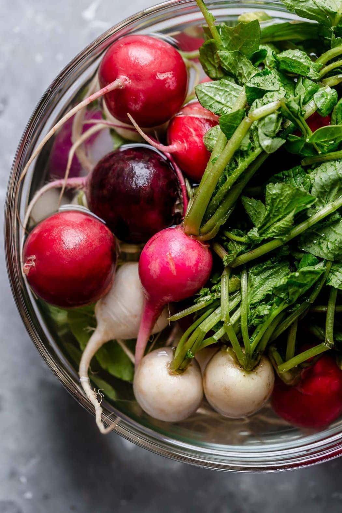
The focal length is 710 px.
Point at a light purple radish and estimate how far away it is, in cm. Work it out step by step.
Position in the image: (169, 276)
Endpoints: (135, 364), (186, 235)
Size in the image = √((186 − 135)² + (364 − 235)²) = 139 px
Actual size ≈ 5.3 cm
Distance = focal length × actual size ÷ size in the image = 710 × 5.3 ÷ 139 = 27.1 cm
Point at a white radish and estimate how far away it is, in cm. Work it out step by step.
Position in the image: (116, 323)
Endpoints: (97, 425), (137, 263)
Size in the image = √((137 − 97)² + (425 − 263)²) = 167 px
Actual size ≈ 7.0 cm
Distance = focal length × actual size ÷ size in the image = 710 × 7.0 ÷ 167 = 29.8 cm
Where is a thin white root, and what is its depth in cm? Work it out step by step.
Position in the image: (70, 114)
Endpoints: (18, 181), (125, 76)
Size in the image = √((125 − 18)² + (181 − 76)²) = 150 px
Actual size ≈ 5.8 cm
Distance = focal length × actual size ÷ size in the image = 710 × 5.8 ÷ 150 = 27.5 cm
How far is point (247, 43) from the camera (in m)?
0.266
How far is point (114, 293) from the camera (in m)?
0.297
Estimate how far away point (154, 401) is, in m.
0.284
